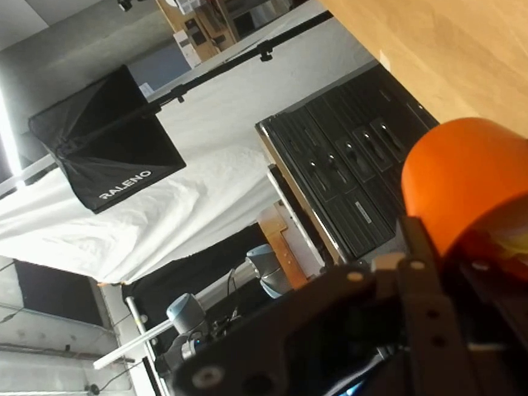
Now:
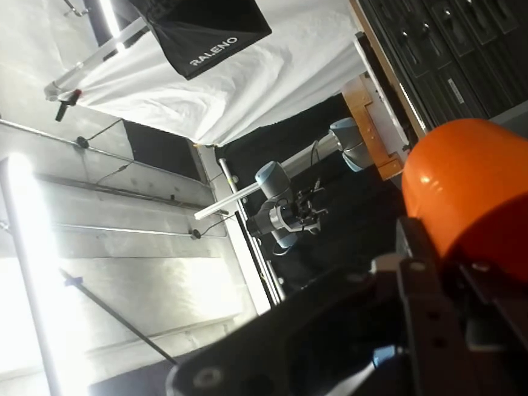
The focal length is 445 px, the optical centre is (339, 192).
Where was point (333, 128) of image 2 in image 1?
[249, 256]
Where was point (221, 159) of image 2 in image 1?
[129, 297]
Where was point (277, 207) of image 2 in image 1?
[190, 341]
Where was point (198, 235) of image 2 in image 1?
[96, 391]
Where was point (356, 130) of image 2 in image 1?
[273, 256]
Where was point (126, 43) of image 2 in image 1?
[28, 181]
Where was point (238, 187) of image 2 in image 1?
[147, 326]
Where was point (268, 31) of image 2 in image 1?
[183, 165]
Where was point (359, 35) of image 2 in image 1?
[271, 166]
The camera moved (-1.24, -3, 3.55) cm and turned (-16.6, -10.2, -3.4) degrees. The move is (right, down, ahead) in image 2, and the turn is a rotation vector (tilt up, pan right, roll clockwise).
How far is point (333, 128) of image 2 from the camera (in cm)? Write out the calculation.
In image 1: (249, 256)
Lens distortion: small
With the camera's turn undone = (249, 256) rotated by (16.6, 10.2, 3.4) degrees = (330, 123)
Disparity in y = 123 - 128 = -5 px, too small to triangulate
Estimated depth: about 204.9 cm
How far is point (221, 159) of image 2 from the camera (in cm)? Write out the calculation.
In image 1: (129, 297)
Lens distortion: small
With the camera's turn undone = (129, 297) rotated by (16.6, 10.2, 3.4) degrees = (221, 154)
Disparity in y = 154 - 159 = -5 px, too small to triangulate
Estimated depth: about 297.3 cm
